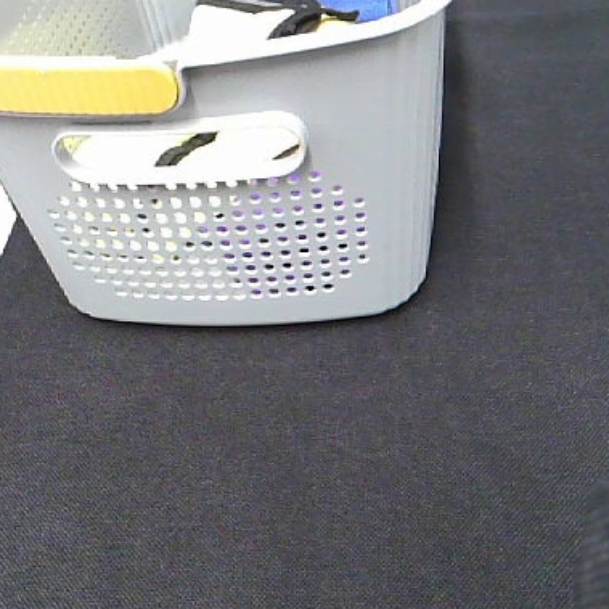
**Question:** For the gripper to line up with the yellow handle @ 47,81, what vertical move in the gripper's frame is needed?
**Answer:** up by 52 mm

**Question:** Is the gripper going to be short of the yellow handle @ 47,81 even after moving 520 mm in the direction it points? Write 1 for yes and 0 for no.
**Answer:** 0

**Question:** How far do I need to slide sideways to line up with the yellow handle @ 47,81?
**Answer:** left by 88 mm

